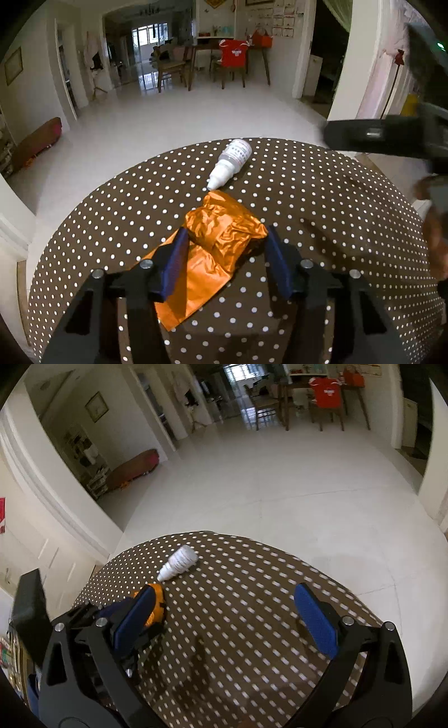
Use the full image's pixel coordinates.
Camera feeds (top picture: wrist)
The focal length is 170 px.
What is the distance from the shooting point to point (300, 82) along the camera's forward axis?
2.11m

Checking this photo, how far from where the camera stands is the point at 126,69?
3.16m

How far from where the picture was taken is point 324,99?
2.38 m

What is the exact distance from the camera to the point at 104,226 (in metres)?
0.14

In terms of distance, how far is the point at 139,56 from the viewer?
3.15 meters

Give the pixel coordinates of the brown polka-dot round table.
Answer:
[322, 224]

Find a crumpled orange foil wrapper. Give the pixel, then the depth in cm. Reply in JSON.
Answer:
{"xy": [215, 246], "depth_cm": 10.8}

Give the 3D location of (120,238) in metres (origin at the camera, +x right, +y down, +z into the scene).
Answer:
(-0.093, 0.046, 0.129)

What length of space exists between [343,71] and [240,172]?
1.76 metres

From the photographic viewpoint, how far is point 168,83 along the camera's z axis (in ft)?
8.72

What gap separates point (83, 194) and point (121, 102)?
1941mm

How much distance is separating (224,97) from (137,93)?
163.7cm

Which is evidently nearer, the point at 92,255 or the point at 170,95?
the point at 92,255

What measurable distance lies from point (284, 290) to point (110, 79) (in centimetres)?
448.1

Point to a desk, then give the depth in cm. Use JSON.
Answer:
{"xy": [209, 47], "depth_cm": 197.2}

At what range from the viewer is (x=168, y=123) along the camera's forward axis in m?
1.63

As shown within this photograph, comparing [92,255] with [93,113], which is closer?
[92,255]

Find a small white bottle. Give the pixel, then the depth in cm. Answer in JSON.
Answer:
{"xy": [231, 163], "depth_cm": 16.8}

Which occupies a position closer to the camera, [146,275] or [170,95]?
[146,275]

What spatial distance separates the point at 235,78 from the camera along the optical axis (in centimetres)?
279.4

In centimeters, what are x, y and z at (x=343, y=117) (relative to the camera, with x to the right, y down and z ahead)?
(116.8, -69.4, 130.2)
